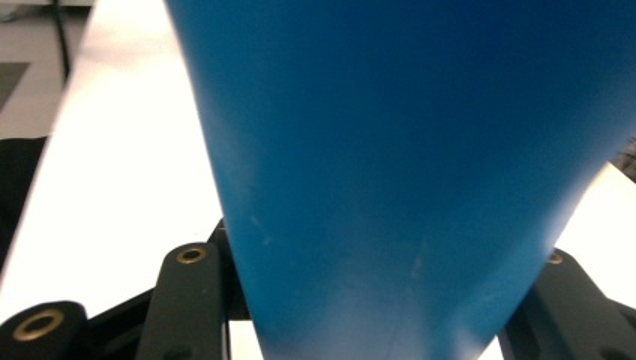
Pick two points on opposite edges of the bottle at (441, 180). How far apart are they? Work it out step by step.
Real span ≈ 5.7 cm
Edges: (215, 180), (590, 180)
Span in pixels = 590 - 215 = 375 px
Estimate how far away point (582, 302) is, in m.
0.062
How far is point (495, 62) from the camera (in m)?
0.034
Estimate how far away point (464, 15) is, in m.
0.031
